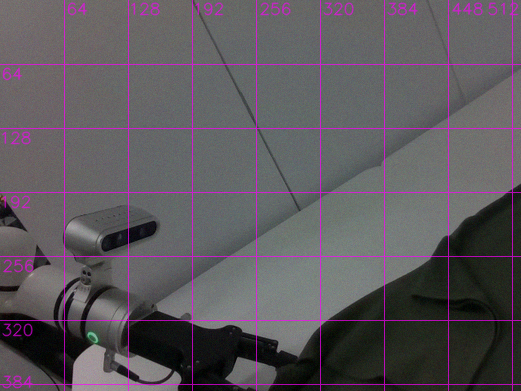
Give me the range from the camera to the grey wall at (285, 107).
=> 84.6 centimeters
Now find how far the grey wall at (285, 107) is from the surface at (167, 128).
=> 20.4 centimeters
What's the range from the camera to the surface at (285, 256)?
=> 73.1 centimeters
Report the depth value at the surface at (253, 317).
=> 61.8 centimeters
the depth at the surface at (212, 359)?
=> 42.9 centimeters
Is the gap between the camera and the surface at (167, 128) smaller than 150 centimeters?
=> Yes
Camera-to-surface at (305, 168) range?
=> 88.2 centimeters
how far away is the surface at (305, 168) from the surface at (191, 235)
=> 23.5 centimeters
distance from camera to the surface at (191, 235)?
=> 84.0 centimeters
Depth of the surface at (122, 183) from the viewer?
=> 78.7 centimeters
